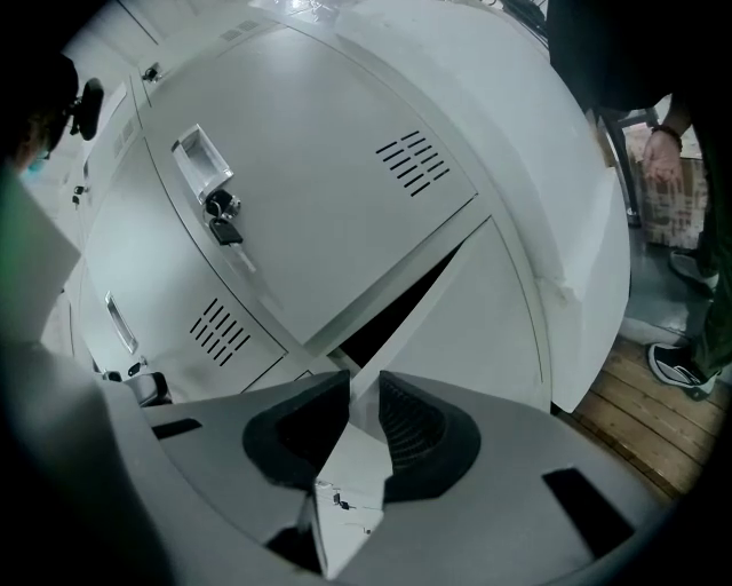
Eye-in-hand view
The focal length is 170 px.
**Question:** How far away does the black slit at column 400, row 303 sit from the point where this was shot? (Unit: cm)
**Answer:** Somewhere near 19.1 cm.

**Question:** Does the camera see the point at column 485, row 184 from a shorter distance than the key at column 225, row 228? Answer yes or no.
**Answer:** no

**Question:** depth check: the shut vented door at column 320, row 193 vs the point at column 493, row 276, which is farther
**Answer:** Farther: the point at column 493, row 276

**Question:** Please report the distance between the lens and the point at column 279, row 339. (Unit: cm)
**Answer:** 17.5 cm or so.

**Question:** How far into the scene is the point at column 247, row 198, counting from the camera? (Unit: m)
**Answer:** It's roughly 0.127 m from the lens.

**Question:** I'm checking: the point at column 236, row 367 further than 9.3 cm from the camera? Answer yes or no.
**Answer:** yes

